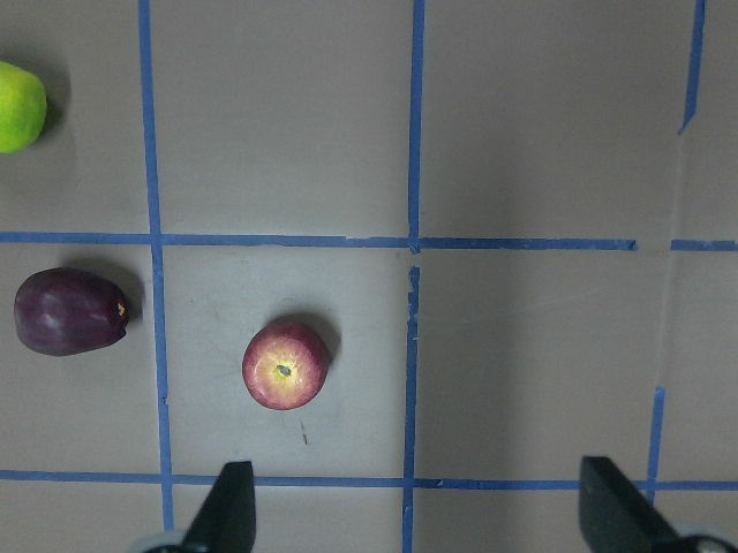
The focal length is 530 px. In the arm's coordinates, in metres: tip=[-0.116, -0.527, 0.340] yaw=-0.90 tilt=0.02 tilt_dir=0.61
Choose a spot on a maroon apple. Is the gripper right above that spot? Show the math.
Maroon apple: at (285, 365)
Where the gripper would land: (387, 304)
Gap right in the image: about -0.089 m
Gap up in the image: about -0.043 m
Image right, in the arm's axes = (cos(yaw), sin(yaw)) = (cos(-0.90), sin(-0.90)) = (0.622, -0.783)
Image up, in the arm's axes = (-sin(yaw), cos(yaw)) = (0.783, 0.622)
Move = gap right * image right + gap up * image up = -0.089 * (0.622, -0.783) + (-0.043) * (0.783, 0.622) = (-0.089, 0.043) m
Goal = tip + move = (-0.116, -0.527) + (-0.089, 0.043) = (-0.205, -0.484) m
Distance to move = sqrt((-0.089)^2 + 0.043^2) = 0.099 m
Lined up (within 0.02 m)? 0.099 >= 0.02, so no
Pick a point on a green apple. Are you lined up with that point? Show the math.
Green apple: at (17, 106)
Where the gripper would land: (387, 304)
Gap right in the image: about -0.291 m
Gap up in the image: about 0.175 m
Image right, in the arm's axes = (cos(yaw), sin(yaw)) = (cos(-0.90), sin(-0.90)) = (0.622, -0.783)
Image up, in the arm's axes = (-sin(yaw), cos(yaw)) = (0.783, 0.622)
Move = gap right * image right + gap up * image up = -0.291 * (0.622, -0.783) + 0.175 * (0.783, 0.622) = (-0.044, 0.337) m
Goal = tip + move = (-0.116, -0.527) + (-0.044, 0.337) = (-0.160, -0.190) m
Distance to move = sqrt((-0.044)^2 + 0.337^2) = 0.340 m
Lined up (within 0.02 m)? 0.340 >= 0.02, so no
